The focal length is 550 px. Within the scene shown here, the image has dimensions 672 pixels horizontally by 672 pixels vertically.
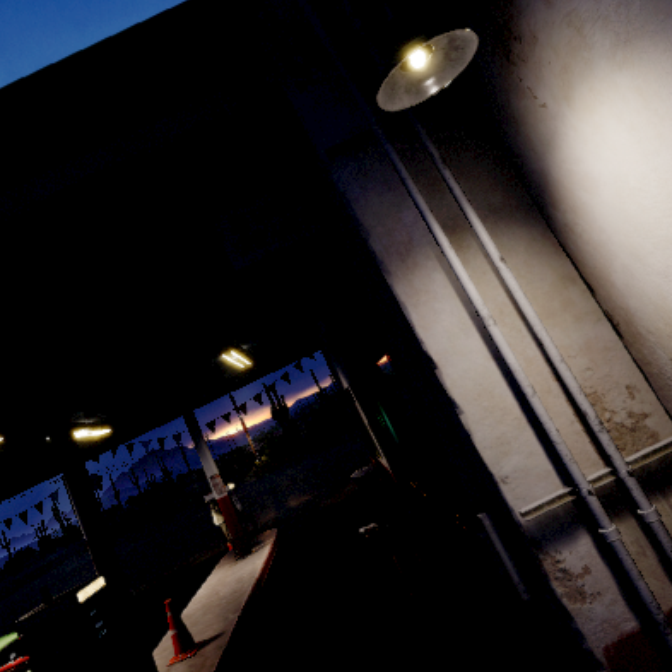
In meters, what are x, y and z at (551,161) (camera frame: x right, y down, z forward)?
(1.02, -0.85, 2.71)

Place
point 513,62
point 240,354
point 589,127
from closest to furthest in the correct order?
point 589,127
point 513,62
point 240,354

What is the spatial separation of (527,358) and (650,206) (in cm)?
95

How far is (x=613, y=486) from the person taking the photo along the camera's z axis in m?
2.86

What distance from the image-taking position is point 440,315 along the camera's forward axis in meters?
2.96

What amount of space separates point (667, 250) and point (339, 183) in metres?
1.57

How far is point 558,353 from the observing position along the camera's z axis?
281cm

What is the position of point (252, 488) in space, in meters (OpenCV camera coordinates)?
(-5.00, 8.64, 32.05)

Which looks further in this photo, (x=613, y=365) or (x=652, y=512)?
(x=613, y=365)

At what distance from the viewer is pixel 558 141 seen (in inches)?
102

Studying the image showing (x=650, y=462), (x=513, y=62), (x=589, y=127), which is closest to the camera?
(x=589, y=127)

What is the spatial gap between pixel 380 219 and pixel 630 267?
1.19 m

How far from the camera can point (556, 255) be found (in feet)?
9.89

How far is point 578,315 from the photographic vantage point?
297cm

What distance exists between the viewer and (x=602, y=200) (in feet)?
8.25

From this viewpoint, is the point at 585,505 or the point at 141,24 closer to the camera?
the point at 585,505

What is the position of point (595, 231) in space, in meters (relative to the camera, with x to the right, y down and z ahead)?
(1.19, -0.50, 2.67)

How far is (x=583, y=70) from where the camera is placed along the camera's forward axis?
2.21 meters

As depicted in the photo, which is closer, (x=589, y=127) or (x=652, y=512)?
(x=589, y=127)

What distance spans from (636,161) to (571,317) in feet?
3.13

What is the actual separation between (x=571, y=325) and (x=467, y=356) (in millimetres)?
552

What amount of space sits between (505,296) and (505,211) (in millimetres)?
474

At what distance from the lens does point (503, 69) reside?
2.68 metres
